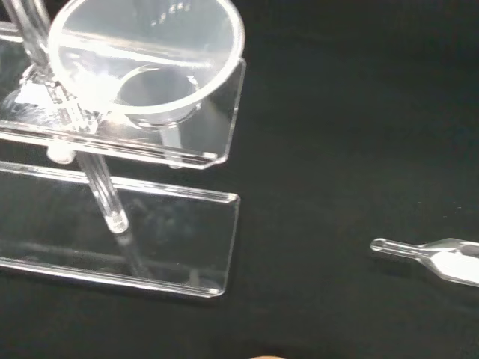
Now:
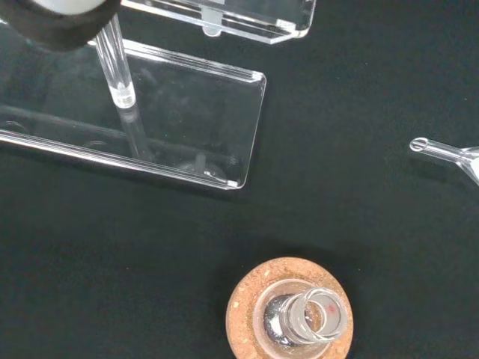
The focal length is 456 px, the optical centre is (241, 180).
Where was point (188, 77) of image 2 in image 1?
[174, 203]
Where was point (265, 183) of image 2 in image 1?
[243, 289]
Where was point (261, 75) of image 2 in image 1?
[235, 195]
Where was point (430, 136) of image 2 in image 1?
[388, 236]
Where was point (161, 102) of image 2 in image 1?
[150, 225]
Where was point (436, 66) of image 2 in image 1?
[388, 177]
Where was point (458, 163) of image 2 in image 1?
[418, 259]
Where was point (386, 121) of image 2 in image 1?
[348, 226]
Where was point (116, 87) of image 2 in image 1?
[110, 215]
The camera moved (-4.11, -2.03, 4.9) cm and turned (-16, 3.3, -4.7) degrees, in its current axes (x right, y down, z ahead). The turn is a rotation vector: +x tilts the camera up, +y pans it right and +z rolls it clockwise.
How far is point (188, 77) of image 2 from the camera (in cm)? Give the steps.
Same point in image 1: (174, 203)
Lens distortion: small
Without the rotation = (174, 203) rotated by (16, -3.3, 4.7) degrees = (148, 66)
Shift in x = 148 − 188 = -40 px
Pixels from centre = 148 − 241 = -93 px
Depth = (focal length × move right − pixels from centre × move ahead) / shift = (456 × (-4.11) − (-93) × 4.9) / (-40) = (-1874.16 − (-455.7)) / (-40) = -1418.46 / (-40) = 35.5 cm
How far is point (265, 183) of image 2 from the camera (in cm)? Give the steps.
Same point in image 1: (243, 289)
Lens distortion: small
Without the rotation = (243, 289) rotated by (16, -3.3, 4.7) degrees = (213, 159)
Shift in x = 213 − 265 = -52 px
Pixels from centre = 213 − 241 = -28 px
Depth = (focal length × move right − pixels from centre × move ahead) / shift = (456 × (-4.11) − (-28) × 4.9) / (-52) = (-1874.16 − (-137.2)) / (-52) = -1736.96 / (-52) = 33.4 cm
